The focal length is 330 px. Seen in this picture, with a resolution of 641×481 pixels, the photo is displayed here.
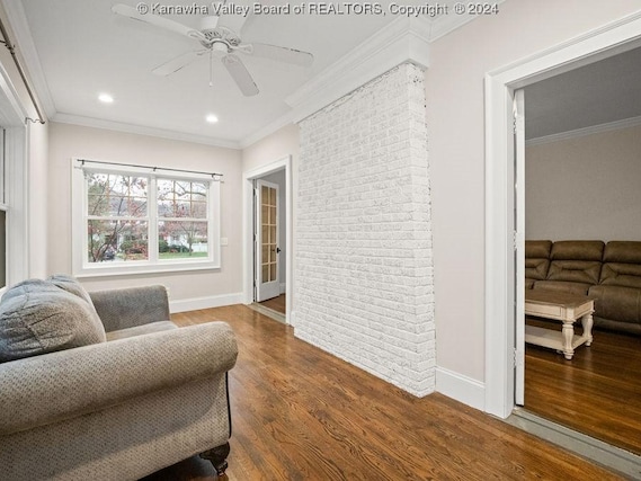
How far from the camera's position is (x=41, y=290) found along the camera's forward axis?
1.65 meters

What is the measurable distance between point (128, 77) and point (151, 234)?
228cm

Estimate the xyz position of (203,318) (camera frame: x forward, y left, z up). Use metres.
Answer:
(4.61, 1.63, -1.08)

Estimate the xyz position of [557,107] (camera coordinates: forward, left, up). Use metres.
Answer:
(3.91, -2.76, 1.55)

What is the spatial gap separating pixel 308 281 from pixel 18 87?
2877 mm

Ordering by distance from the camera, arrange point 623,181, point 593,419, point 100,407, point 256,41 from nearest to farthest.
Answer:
point 100,407 → point 593,419 → point 256,41 → point 623,181

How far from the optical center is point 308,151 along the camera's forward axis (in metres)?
3.60

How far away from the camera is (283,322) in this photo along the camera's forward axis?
439cm

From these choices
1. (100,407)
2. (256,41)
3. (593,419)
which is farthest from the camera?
(256,41)

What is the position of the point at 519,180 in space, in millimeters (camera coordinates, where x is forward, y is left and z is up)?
(2170, -1292, 388)

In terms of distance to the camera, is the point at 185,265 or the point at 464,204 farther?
the point at 185,265

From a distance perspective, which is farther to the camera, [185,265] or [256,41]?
[185,265]

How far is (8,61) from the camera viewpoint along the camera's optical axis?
86.9 inches

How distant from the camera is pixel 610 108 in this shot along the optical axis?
393 centimetres

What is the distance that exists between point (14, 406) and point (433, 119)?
108 inches

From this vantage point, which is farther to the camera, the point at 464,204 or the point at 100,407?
the point at 464,204

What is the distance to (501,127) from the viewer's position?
2.09m

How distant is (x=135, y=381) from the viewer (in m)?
1.29

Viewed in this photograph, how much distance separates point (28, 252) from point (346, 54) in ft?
10.4

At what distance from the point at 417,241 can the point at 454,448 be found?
4.23 feet

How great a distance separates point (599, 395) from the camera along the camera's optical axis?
232cm

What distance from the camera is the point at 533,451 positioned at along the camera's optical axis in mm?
1756

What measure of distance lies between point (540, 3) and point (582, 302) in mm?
2506
